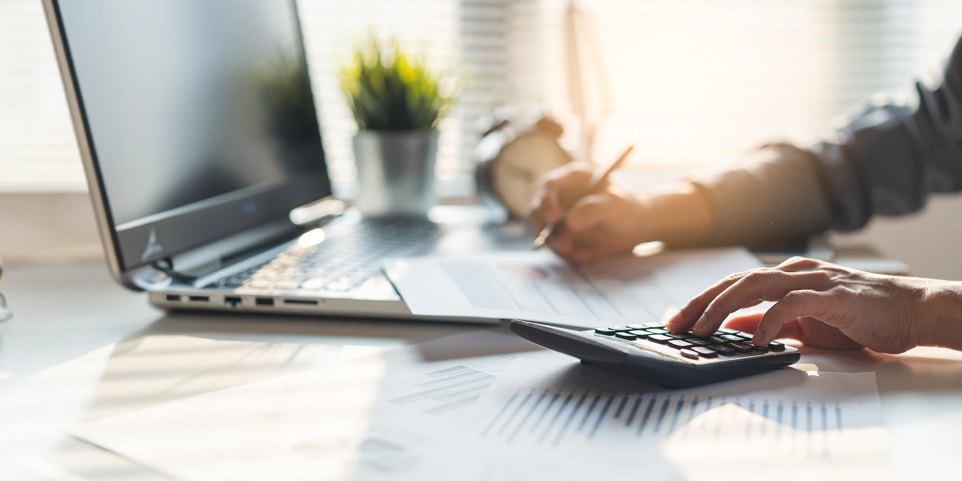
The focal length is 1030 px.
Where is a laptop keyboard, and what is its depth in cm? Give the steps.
Position in the image: (337, 257)
Opposite edges: (212, 286), (437, 228)
Size in the image = sqrt((437 - 212)^2 + (286 - 228)^2) = 232 px
Real size ≈ 20.0 cm
Depth = focal length * real size / size in the image = 1030 * 20.0 / 232 = 88.8 cm
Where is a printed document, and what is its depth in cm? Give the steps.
Position in the image: (561, 285)
Opposite edges: (397, 287), (760, 265)
Size in the image = sqrt((760 - 397)^2 + (287 - 265)^2) = 364 px
Real size ≈ 27.9 cm
Depth = focal length * real size / size in the image = 1030 * 27.9 / 364 = 78.9 cm
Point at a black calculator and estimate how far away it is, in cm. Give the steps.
Position in the image: (664, 351)
Opposite edges: (511, 331), (794, 363)
Size in the image = sqrt((794 - 511)^2 + (363 - 331)^2) = 285 px
Real size ≈ 16.6 cm
Depth = focal length * real size / size in the image = 1030 * 16.6 / 285 = 60.0 cm
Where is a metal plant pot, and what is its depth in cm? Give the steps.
Position in the image: (395, 171)
Opposite edges: (388, 214), (402, 131)
Size in the image = sqrt((402 - 388)^2 + (214 - 131)^2) = 84 px
Real size ≈ 9.4 cm
Depth = focal length * real size / size in the image = 1030 * 9.4 / 84 = 115.3 cm
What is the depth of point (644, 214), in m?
0.951
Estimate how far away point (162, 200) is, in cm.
79.6
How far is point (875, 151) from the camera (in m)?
1.044
